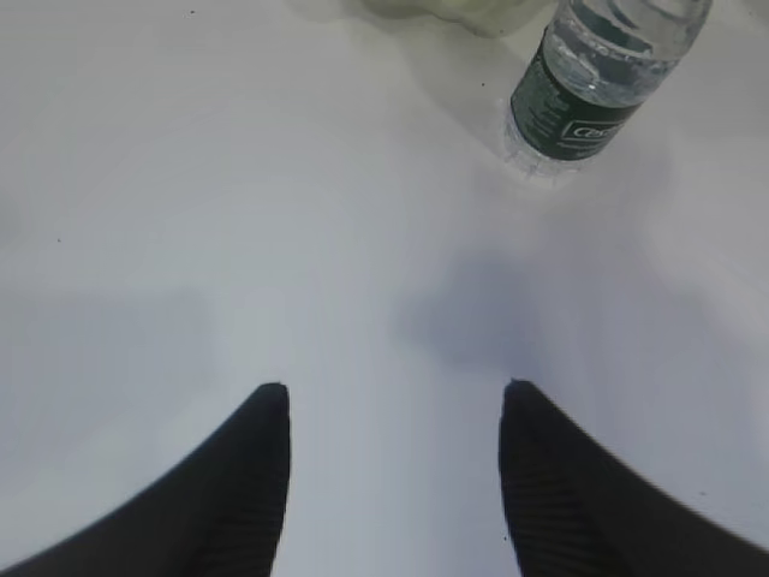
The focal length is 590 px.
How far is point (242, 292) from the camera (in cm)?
32.0
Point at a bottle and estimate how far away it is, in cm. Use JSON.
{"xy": [607, 53], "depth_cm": 25.5}
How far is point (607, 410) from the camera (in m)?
0.317
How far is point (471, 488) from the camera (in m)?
0.300
